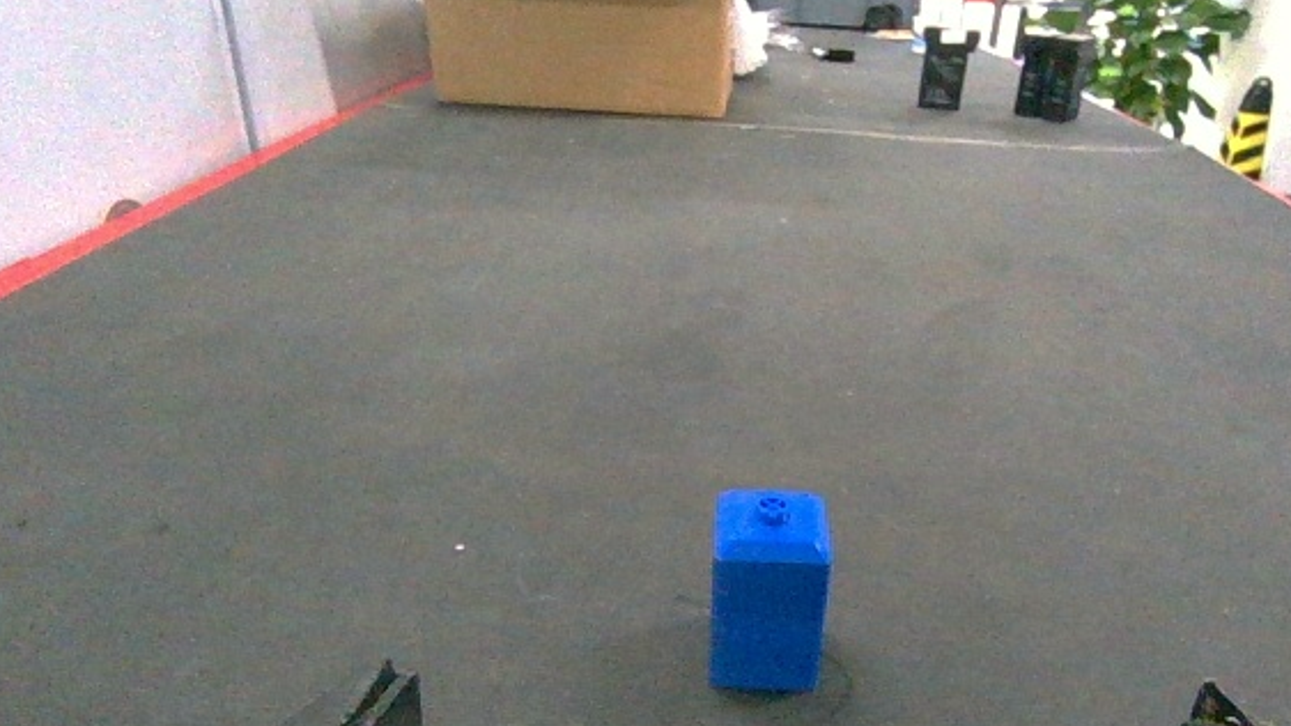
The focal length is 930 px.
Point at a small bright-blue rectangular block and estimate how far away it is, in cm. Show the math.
Position in the image: (768, 589)
Edge pixels: (767, 690), (775, 490)
Size in pixels = √((775 - 767)² + (690 - 490)²) = 200 px
True size ≈ 8.3 cm
Depth = focal length · true size / size in pixels = 930 · 8.3 / 200 = 38.6 cm
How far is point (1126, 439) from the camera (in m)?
0.595
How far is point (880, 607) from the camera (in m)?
0.434
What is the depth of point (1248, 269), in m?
0.920
